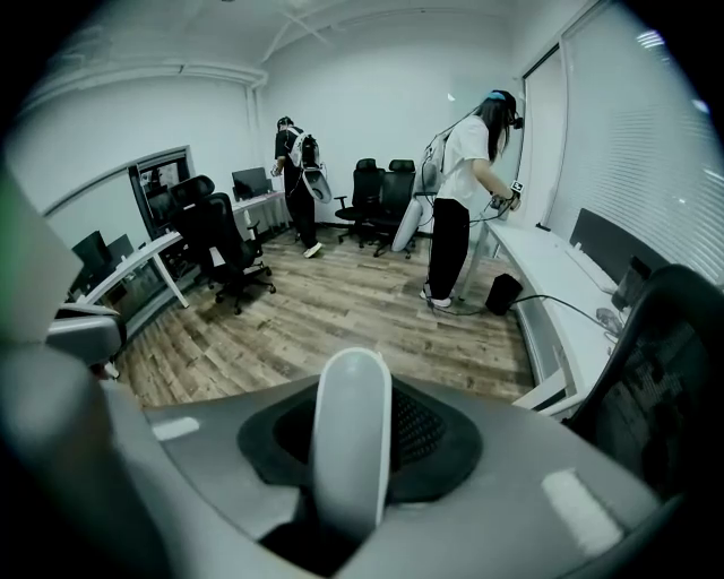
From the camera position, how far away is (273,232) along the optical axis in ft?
10.122

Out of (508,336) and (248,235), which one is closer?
(508,336)

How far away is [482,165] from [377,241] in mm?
1873

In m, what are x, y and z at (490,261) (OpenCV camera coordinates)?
(1.784, -0.403, 2.013)

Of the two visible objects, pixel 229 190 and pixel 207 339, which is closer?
pixel 207 339

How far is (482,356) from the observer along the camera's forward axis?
1.010 metres

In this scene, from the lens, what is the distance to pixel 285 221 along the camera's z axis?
3.279 metres

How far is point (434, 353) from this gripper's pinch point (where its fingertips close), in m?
1.146

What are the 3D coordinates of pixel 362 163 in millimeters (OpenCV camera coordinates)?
(24, -1821, 2108)

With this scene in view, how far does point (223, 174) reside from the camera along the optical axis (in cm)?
191.2

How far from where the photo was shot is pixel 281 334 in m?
1.230

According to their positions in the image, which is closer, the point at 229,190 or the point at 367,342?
the point at 367,342

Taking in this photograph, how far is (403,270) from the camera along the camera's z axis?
1.859 m

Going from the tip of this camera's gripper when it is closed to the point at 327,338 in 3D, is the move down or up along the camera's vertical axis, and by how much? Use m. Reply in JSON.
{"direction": "down", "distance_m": 0.291}

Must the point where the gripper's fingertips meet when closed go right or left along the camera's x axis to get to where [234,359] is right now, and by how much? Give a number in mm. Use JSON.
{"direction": "left", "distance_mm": 921}

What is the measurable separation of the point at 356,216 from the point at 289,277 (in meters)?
1.148

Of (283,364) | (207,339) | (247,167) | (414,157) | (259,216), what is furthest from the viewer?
(259,216)

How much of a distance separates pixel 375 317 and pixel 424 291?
0.514m

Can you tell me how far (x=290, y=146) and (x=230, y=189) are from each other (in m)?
1.515

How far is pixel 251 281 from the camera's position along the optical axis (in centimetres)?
164.7

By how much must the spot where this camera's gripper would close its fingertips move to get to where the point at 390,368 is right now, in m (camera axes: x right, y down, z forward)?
(0.194, 0.429, 0.899)

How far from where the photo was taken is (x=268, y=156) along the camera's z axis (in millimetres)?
2361

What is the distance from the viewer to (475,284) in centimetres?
163.7

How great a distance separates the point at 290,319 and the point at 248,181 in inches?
95.95

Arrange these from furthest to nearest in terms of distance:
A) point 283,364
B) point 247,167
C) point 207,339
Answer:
point 247,167 > point 207,339 > point 283,364

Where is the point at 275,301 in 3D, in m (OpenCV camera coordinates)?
(-0.811, 0.099, 1.525)

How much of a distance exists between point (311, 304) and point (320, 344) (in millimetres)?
436
